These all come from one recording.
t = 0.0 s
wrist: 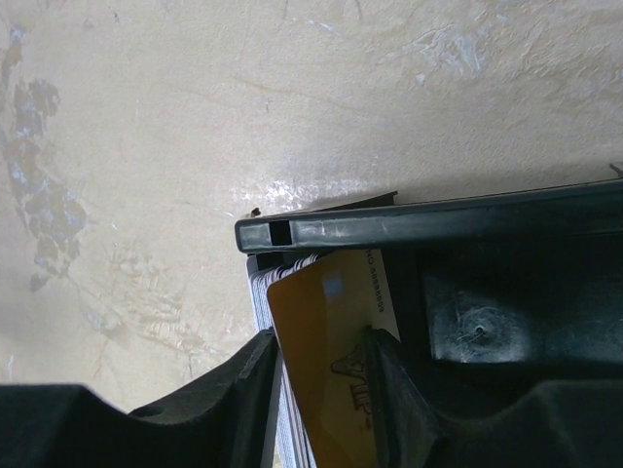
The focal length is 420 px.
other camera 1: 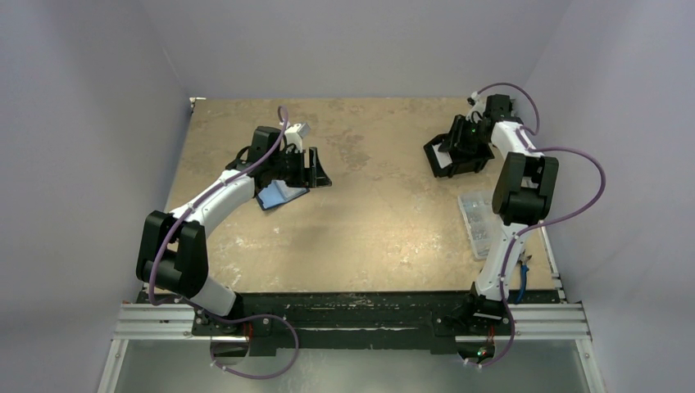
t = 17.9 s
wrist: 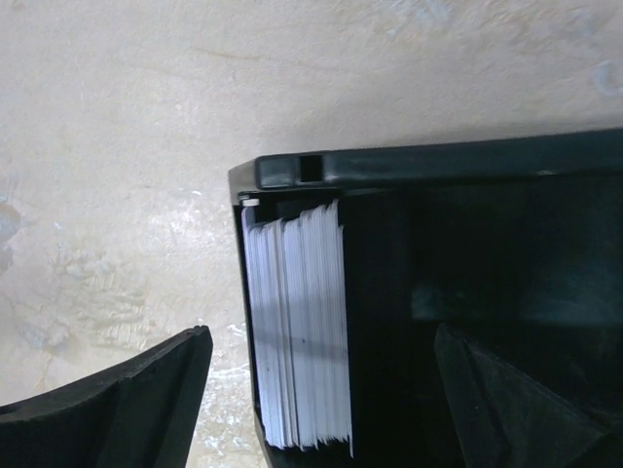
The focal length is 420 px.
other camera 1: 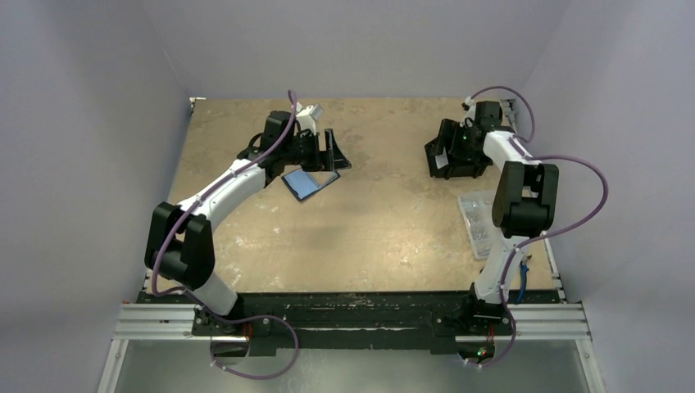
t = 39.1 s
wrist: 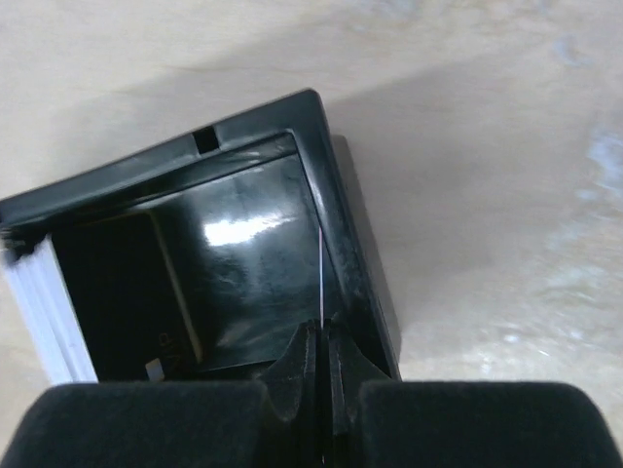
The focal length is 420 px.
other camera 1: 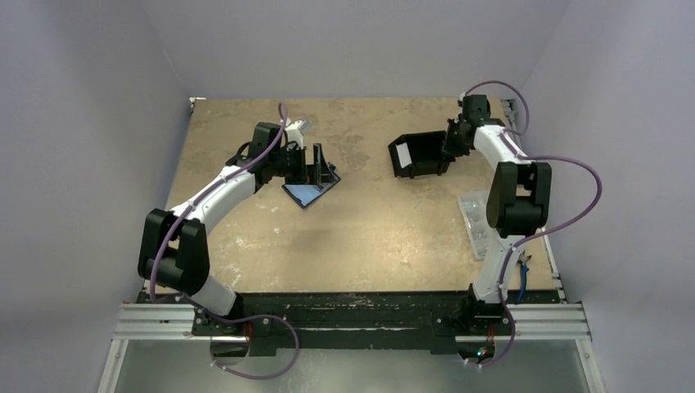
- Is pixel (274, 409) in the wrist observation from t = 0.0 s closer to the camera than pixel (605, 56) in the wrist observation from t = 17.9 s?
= yep
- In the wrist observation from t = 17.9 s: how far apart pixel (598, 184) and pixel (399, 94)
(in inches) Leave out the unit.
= 3.3
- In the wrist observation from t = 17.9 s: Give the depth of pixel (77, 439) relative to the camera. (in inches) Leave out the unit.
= 2.8
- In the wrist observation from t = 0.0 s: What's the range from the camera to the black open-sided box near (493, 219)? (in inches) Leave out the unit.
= 3.7
